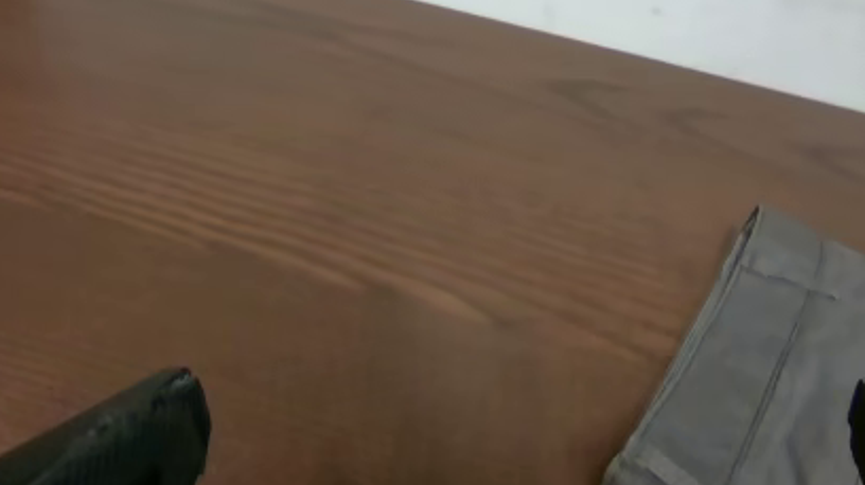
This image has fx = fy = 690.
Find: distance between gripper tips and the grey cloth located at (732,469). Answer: about 22.0 centimeters
